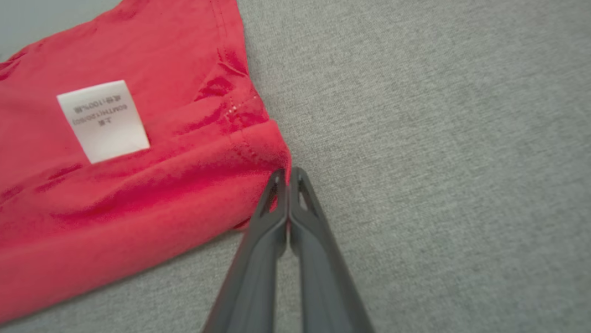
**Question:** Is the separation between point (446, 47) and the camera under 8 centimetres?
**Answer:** no

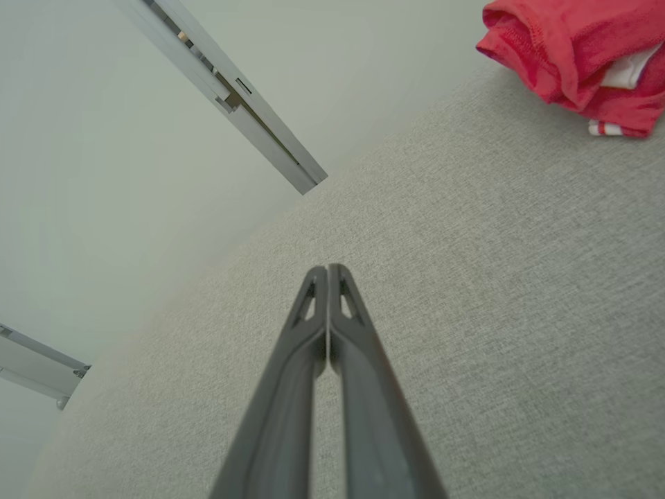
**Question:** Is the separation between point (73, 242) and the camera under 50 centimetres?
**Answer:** no

